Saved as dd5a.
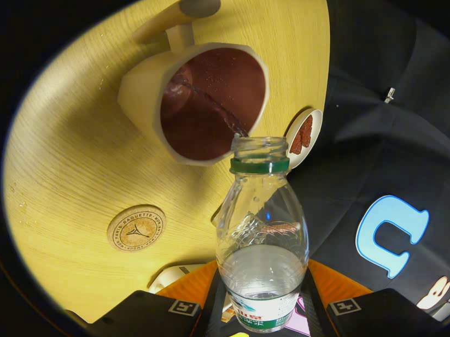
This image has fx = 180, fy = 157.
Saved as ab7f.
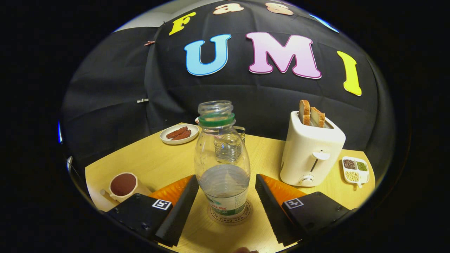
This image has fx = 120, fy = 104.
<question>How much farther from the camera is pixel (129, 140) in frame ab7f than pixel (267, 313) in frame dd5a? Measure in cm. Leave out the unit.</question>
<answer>68.4</answer>
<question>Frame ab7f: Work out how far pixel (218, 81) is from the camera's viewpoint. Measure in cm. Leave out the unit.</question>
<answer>56.9</answer>
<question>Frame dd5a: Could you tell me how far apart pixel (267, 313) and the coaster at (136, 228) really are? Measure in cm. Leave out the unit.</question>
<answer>23.3</answer>
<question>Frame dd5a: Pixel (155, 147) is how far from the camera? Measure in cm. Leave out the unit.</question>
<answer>22.8</answer>
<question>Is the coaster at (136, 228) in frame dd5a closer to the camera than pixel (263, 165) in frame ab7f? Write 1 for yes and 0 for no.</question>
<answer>1</answer>
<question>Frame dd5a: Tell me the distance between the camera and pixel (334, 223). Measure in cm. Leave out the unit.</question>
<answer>50.0</answer>
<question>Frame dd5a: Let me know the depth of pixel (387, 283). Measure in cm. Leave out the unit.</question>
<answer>29.7</answer>
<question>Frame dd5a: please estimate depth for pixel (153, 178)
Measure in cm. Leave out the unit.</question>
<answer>24.8</answer>
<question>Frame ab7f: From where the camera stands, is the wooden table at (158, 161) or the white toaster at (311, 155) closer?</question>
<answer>white toaster</answer>
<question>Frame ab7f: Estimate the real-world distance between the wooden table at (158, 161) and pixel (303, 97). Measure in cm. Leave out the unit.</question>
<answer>68.3</answer>
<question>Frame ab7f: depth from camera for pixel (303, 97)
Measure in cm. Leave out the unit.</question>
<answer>41.4</answer>
